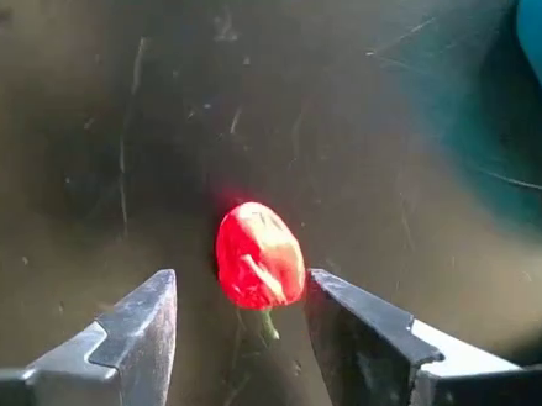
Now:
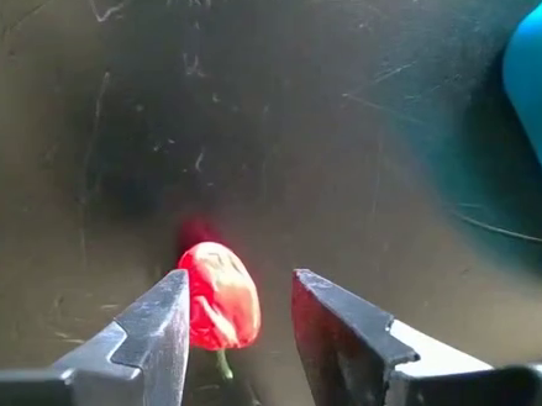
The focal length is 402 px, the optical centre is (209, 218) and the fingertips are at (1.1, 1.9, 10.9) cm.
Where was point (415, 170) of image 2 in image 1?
[438, 127]
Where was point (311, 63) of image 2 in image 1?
[336, 23]
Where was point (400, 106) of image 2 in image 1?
[421, 63]
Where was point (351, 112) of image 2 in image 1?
[375, 71]
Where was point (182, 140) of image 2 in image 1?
[216, 104]
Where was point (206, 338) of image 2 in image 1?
[254, 297]
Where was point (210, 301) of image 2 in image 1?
[256, 259]
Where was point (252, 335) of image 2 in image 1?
[298, 291]
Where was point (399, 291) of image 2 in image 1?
[427, 251]
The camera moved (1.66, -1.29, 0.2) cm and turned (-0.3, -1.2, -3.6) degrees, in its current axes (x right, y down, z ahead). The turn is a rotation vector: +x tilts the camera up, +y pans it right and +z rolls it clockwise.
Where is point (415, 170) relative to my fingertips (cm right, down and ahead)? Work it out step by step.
Same point in image 1: (438, 127)
Lens distortion: small
Corrected for the turn = (438, 127) rotated by (0.3, 1.2, 3.6) degrees = (455, 139)
Parallax in x = 455 - 415 = 40 px
Pixels from centre = 455 - 209 = 246 px
Depth = (focal length * move right - pixels from centre * move ahead) / parallax = (402 * 1.66 - 246 * 0.2) / 40 = (667.32 - 49.2) / 40 = 618.12 / 40 = 15.5 cm
Right of the camera = (x - centre x) * depth / focal length = (415 - 209) * 15.5 / 402 = 7.9 cm
Down from the camera = (y - centre y) * depth / focal length = (170 - 218) * 15.5 / 402 = -1.9 cm
From the fingertips = (right, down, depth) - fingertips = (7.9, -1.9, 15.5) - (1.1, 1.9, 10.9) = (6.8, -3.8, 4.6) cm
Would closing now pinch that exact spot? no
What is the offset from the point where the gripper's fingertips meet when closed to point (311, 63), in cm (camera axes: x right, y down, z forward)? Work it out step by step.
Same point in image 1: (336, 23)
Lens distortion: small
Corrected for the turn = (336, 23) rotated by (0.3, 1.2, 3.6) degrees = (358, 28)
Parallax in x = 358 - 311 = 47 px
Pixels from centre = 358 - 209 = 149 px
Depth = (focal length * move right - pixels from centre * move ahead) / parallax = (402 * 1.66 - 149 * 0.2) / 47 = (667.32 - 29.8) / 47 = 637.52 / 47 = 13.6 cm
Right of the camera = (x - centre x) * depth / focal length = (311 - 209) * 13.6 / 402 = 3.5 cm
Down from the camera = (y - centre y) * depth / focal length = (63 - 218) * 13.6 / 402 = -5.2 cm
From the fingertips = (right, down, depth) - fingertips = (3.5, -5.2, 13.6) - (1.1, 1.9, 10.9) = (2.4, -7.1, 2.7) cm
Would closing now pinch that exact spot? no
